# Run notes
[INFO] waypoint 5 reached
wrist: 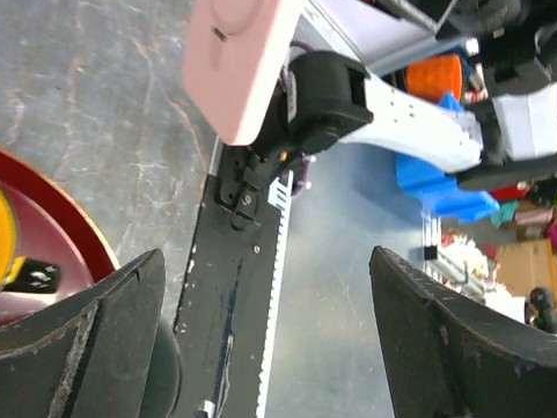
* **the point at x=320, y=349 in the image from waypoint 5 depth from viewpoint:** 21.6 inches
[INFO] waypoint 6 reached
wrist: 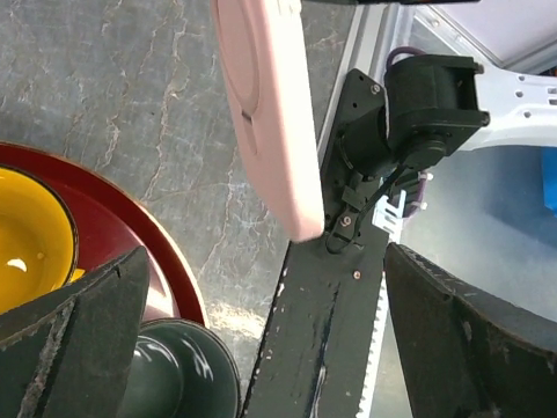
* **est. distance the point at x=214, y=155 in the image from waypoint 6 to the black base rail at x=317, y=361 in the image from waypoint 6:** 8.1 inches
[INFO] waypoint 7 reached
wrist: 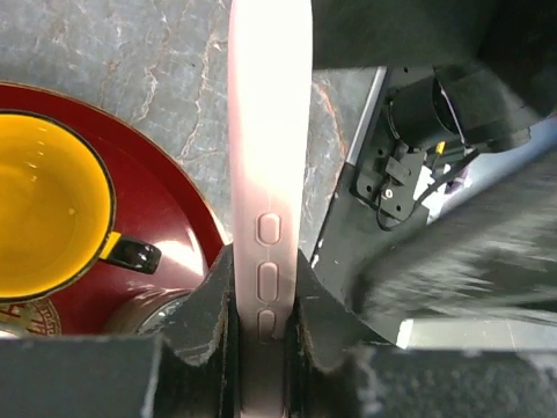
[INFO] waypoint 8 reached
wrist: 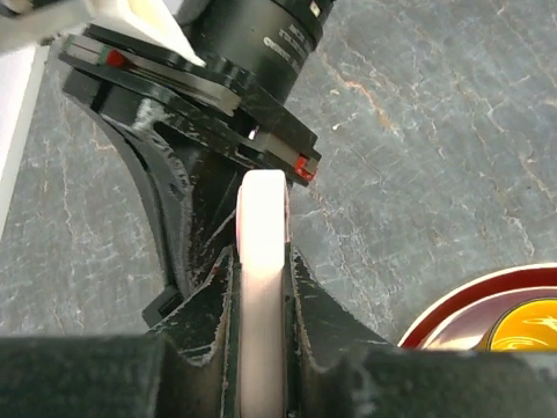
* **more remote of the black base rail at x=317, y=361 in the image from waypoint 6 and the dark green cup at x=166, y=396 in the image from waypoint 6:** The black base rail
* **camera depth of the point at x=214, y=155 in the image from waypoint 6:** 16.0 inches
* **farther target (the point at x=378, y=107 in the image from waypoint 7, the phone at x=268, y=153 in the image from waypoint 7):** The point at x=378, y=107 in the image from waypoint 7
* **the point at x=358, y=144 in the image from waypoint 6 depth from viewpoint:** 17.6 inches
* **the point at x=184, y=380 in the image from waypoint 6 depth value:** 13.0 inches
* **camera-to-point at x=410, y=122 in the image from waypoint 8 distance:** 18.2 inches
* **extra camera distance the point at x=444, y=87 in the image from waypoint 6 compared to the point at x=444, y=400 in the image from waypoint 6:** 10.6 inches
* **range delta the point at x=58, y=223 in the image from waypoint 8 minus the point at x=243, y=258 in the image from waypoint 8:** 14.4 inches
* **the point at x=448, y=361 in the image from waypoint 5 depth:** 3.4 inches
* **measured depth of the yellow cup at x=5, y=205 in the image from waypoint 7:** 10.6 inches
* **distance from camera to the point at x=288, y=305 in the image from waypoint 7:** 3.6 inches
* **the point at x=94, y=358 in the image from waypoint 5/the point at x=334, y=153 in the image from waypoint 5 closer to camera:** The point at x=94, y=358 in the image from waypoint 5
